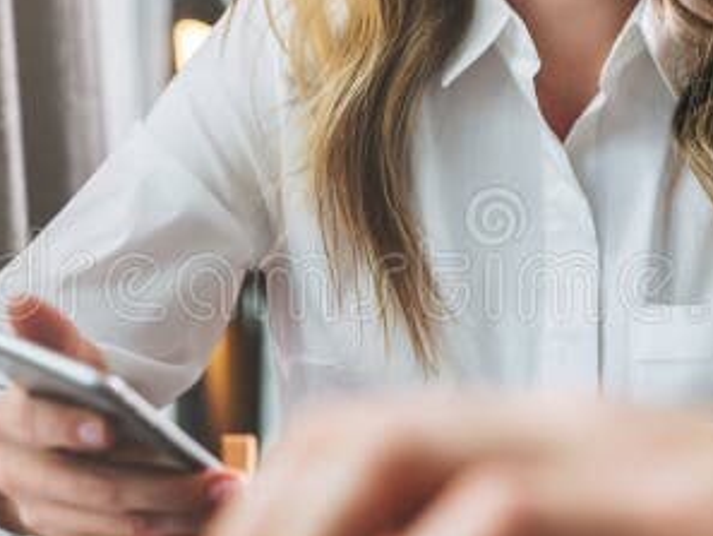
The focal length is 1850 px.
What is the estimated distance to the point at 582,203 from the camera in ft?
4.97

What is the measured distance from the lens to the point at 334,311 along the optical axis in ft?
5.06

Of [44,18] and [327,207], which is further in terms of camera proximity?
[44,18]

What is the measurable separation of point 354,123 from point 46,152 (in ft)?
3.64

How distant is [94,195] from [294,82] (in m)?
0.19

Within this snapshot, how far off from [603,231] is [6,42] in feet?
3.65

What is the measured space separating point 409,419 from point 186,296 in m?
1.17

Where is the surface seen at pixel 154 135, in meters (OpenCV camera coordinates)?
(-0.16, -0.11, 1.49)

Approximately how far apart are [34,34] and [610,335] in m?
1.25

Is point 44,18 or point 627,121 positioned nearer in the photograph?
point 627,121

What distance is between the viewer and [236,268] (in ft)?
5.02

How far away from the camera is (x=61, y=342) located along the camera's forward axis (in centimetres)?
74

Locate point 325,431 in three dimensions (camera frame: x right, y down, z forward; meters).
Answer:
(-0.01, 0.03, 0.34)

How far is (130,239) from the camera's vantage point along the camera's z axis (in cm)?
144

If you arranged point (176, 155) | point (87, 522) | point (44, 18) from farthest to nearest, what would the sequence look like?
1. point (44, 18)
2. point (176, 155)
3. point (87, 522)

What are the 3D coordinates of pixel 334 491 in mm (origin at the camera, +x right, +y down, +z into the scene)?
(-4, 39, 327)

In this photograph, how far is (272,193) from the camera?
1541 millimetres

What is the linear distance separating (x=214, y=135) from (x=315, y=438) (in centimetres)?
116

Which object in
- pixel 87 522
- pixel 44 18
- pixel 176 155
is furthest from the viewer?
pixel 44 18

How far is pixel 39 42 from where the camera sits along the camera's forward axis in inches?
99.0

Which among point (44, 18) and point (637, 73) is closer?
point (637, 73)

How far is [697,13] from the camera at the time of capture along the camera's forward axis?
1558 mm

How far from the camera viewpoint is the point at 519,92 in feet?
5.05
